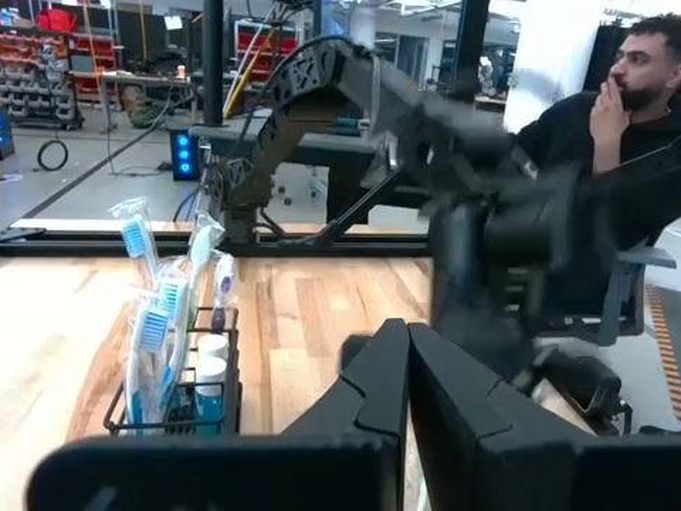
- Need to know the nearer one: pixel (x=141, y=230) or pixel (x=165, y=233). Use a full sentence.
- Of pixel (x=141, y=230) and pixel (x=165, y=233), nearest the camera position is pixel (x=141, y=230).
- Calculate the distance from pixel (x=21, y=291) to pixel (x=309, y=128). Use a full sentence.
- The straight-line distance between pixel (x=21, y=291) and pixel (x=309, y=128) is 48.7 cm.
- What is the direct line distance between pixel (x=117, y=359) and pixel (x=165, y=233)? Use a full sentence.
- The real-world distance between pixel (x=117, y=359) and pixel (x=165, y=233) is approximately 36.7 cm.
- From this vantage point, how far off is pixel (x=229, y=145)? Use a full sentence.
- Pixel (x=229, y=145) sits 111.7 cm from the camera.
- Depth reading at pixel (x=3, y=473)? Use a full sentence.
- The camera depth at pixel (x=3, y=473) is 40.2 cm.
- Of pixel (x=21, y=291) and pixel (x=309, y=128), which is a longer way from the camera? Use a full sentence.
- For pixel (x=21, y=291) versus pixel (x=309, y=128), the deeper object is pixel (x=21, y=291).
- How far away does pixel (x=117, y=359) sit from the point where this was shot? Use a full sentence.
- By my estimate, pixel (x=117, y=359) is 55.3 cm from the camera.
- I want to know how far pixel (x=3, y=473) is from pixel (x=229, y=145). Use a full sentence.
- The Euclidean distance from pixel (x=3, y=473) to pixel (x=229, y=145) measures 84.5 cm.
